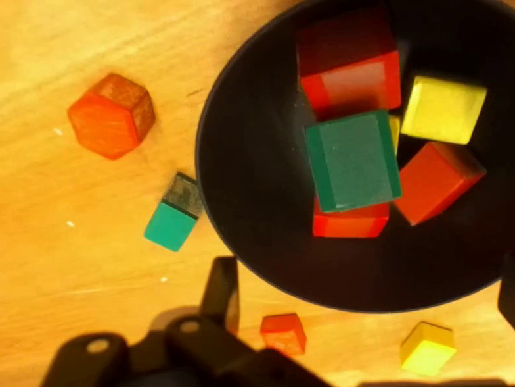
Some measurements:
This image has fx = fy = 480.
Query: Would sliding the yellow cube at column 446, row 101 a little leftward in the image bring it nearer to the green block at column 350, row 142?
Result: Yes
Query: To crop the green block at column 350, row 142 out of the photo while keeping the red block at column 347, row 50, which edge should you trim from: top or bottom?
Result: Bottom
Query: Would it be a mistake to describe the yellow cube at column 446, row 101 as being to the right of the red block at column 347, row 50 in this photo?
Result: No
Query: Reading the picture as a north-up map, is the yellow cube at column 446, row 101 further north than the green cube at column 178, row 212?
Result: Yes
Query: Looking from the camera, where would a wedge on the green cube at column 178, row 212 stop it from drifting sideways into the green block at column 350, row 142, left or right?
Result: Right
